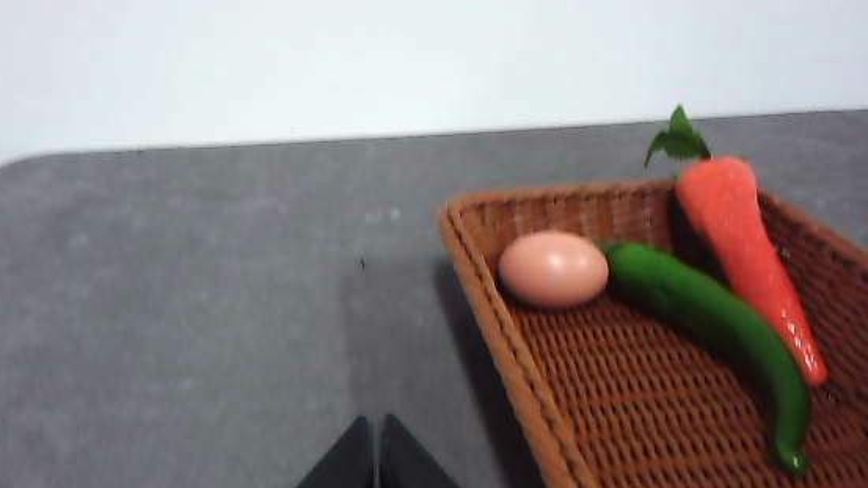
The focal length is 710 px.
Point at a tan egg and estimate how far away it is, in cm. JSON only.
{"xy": [554, 270], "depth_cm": 38.9}
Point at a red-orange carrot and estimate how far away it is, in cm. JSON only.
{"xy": [751, 256], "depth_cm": 37.2}
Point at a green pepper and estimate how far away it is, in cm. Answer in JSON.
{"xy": [721, 327], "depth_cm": 35.0}
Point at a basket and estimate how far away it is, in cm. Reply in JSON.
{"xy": [617, 422], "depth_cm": 32.3}
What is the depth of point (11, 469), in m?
0.325
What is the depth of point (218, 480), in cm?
31.4
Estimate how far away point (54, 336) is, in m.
0.422
